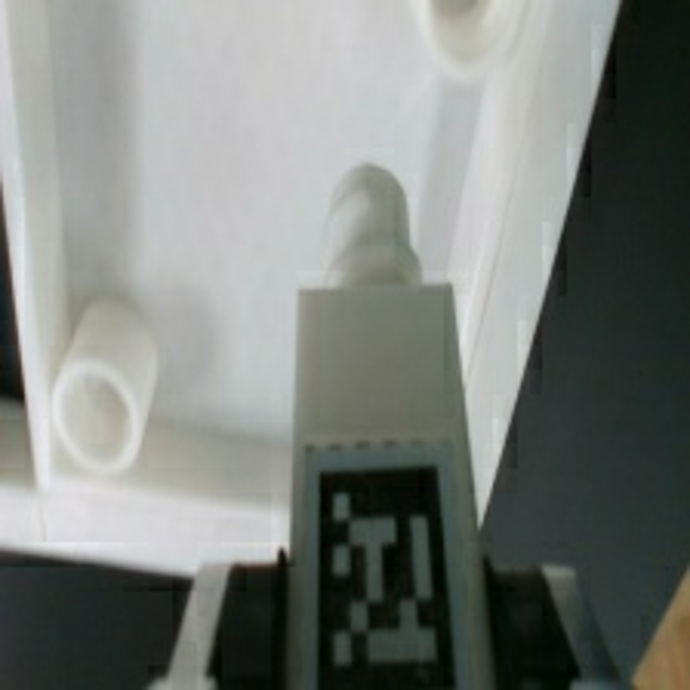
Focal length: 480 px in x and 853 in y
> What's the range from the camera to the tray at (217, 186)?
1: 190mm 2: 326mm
1
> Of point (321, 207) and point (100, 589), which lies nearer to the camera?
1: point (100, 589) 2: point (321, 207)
2
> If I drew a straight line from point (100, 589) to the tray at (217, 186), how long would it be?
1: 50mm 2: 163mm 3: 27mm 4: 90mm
2
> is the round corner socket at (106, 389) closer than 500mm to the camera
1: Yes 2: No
1
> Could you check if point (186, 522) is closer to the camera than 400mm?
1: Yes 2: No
1
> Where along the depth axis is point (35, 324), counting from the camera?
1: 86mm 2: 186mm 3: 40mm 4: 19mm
2
